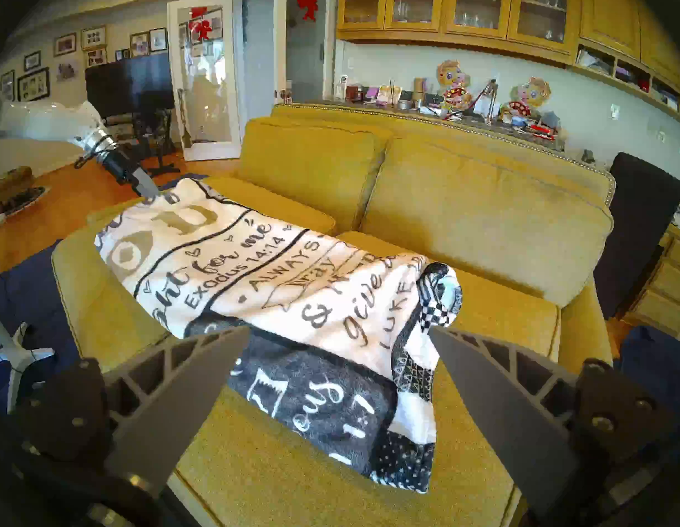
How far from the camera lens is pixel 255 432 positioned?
31.8 centimetres

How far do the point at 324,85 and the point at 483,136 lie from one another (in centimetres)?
212.9

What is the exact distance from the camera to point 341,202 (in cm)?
87.7

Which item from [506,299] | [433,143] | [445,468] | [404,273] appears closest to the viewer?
[445,468]

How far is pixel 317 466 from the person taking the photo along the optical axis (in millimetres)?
288

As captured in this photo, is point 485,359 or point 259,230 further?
point 259,230

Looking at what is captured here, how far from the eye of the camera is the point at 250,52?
2872 mm

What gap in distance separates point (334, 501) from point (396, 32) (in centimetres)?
242.4

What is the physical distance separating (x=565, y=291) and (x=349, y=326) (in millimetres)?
604

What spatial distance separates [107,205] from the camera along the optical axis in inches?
93.12

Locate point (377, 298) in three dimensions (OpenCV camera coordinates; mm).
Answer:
(54, 51, 390)

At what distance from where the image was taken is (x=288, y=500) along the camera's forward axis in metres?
0.262

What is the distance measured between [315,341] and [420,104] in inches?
81.03

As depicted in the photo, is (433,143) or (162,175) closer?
(433,143)

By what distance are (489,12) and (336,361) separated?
87.22 inches

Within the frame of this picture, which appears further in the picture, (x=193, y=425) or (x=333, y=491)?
(x=333, y=491)

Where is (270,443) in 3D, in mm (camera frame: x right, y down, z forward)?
(-84, 219, 308)

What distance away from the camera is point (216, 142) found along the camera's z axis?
3491 millimetres

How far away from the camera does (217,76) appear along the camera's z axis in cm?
306.8

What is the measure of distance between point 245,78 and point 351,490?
3.998 meters

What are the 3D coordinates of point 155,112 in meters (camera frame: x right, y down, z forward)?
(-2.626, -2.139, 3.354)

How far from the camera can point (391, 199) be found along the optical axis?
0.792 metres

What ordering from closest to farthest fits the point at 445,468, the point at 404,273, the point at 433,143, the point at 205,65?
the point at 445,468 < the point at 404,273 < the point at 433,143 < the point at 205,65
